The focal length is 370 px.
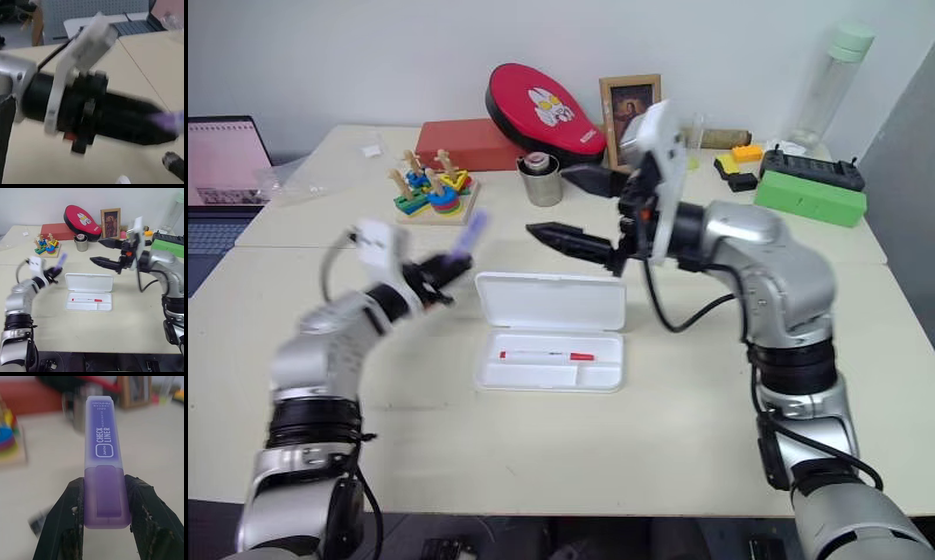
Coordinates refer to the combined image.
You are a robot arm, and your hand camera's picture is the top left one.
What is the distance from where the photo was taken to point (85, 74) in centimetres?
31.5

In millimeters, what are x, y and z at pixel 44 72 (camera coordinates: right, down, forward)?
(-42, -17, 335)

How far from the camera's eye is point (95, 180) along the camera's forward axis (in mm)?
421

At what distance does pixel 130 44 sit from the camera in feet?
2.506

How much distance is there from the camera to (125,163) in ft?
1.462

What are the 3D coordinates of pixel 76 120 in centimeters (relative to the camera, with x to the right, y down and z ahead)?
(-1.3, 2.4, 31.4)

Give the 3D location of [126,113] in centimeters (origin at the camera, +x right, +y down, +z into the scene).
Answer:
(3.1, 1.9, 32.3)

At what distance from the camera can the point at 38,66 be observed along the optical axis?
39.2 cm

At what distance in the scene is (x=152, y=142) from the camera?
32.7cm

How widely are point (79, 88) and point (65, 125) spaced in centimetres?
3.3

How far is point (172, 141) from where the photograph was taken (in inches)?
12.98

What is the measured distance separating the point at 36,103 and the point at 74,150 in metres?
0.053

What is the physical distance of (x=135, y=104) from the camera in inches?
13.18

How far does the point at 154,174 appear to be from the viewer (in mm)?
429
